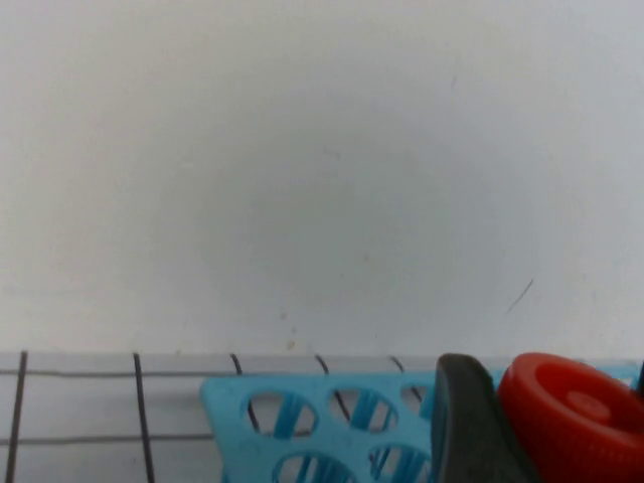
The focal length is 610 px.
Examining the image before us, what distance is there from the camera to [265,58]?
10.49 inches

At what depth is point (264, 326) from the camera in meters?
0.328

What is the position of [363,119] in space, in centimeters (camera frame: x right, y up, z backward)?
(1.9, 6.1, -29.2)

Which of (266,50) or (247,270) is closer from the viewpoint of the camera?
(266,50)

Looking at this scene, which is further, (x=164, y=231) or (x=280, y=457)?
(x=164, y=231)

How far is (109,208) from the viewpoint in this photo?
0.276 metres

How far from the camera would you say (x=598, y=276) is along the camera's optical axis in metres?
0.388

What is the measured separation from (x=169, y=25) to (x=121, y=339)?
15.3 centimetres

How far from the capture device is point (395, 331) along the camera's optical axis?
357 mm

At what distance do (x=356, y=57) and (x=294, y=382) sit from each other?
0.147 m

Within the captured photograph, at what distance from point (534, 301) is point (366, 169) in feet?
0.493

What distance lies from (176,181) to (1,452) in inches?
5.24

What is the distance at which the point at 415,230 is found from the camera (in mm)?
330

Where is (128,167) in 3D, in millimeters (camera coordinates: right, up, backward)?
(-86, 35, -270)

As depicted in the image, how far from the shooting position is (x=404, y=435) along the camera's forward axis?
23.6 cm

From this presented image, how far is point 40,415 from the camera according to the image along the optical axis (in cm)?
27.5

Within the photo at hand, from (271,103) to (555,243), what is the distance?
0.194m

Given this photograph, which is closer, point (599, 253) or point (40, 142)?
point (40, 142)

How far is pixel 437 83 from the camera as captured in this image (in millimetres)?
296

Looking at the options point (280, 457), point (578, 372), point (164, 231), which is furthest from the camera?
point (164, 231)

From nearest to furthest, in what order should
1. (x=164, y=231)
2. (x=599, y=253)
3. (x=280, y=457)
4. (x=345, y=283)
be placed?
(x=280, y=457), (x=164, y=231), (x=345, y=283), (x=599, y=253)

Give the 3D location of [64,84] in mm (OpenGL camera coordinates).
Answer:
(-104, 65, -248)

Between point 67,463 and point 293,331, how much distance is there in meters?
0.127
